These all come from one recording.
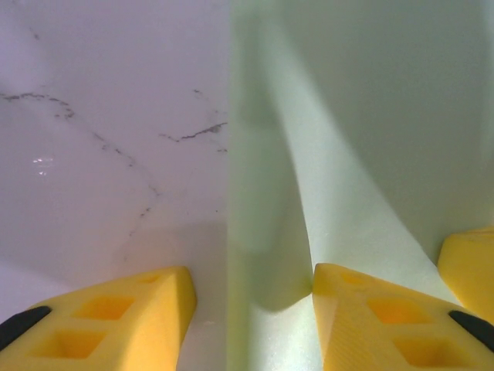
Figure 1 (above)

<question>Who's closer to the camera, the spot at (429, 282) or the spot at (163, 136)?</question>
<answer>spot at (163, 136)</answer>
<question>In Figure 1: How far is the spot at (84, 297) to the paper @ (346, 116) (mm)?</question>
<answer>82</answer>
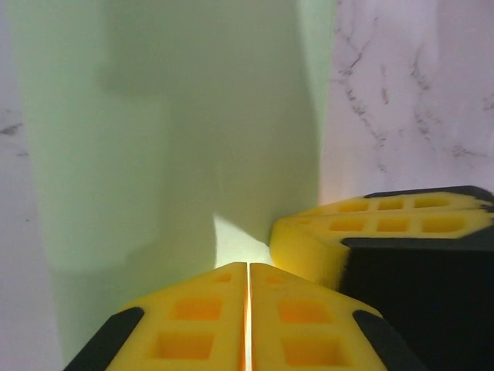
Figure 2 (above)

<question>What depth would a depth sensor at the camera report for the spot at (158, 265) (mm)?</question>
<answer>97</answer>
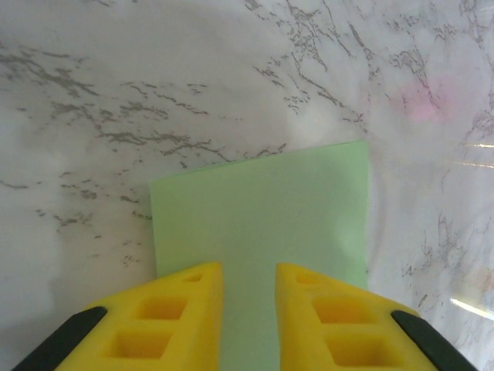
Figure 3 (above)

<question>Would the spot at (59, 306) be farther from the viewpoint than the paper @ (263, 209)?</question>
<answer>no</answer>
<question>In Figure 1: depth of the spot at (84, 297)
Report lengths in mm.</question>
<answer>68</answer>
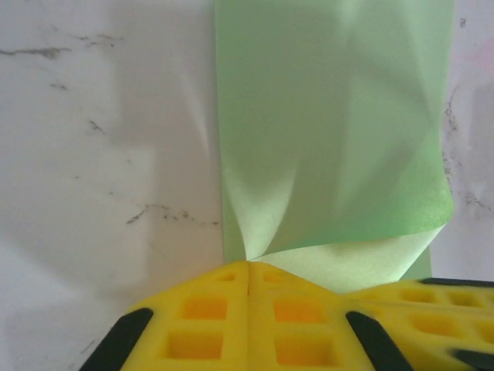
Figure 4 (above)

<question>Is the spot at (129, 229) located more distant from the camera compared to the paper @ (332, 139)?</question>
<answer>no</answer>
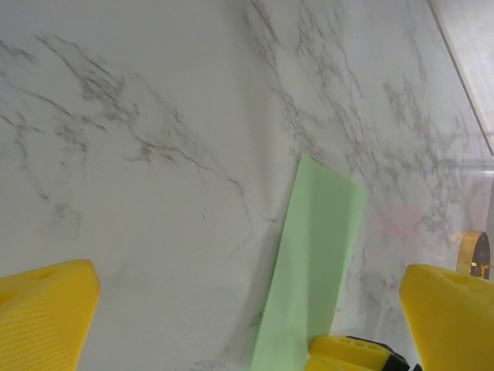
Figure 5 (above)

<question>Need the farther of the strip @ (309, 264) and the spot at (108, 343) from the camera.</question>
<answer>strip @ (309, 264)</answer>
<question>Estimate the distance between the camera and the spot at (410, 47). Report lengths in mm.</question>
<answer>366</answer>
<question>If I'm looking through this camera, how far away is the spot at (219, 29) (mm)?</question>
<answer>184</answer>
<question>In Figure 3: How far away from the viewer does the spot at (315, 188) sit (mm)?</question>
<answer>117</answer>
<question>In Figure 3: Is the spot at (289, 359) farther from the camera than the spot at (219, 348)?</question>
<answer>no</answer>
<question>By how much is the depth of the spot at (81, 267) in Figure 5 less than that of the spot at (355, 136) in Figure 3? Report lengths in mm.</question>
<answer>44</answer>
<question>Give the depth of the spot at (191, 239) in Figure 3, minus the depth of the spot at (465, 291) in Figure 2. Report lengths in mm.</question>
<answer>23</answer>
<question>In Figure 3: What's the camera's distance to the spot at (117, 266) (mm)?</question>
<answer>74</answer>
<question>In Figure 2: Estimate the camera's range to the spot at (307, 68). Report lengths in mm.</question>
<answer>101</answer>
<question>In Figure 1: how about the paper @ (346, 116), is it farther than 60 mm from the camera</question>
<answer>yes</answer>
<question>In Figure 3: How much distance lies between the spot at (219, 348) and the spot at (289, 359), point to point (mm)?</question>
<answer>32</answer>
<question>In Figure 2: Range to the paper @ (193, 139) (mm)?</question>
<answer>91</answer>
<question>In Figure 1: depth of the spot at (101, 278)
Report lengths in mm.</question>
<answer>86</answer>
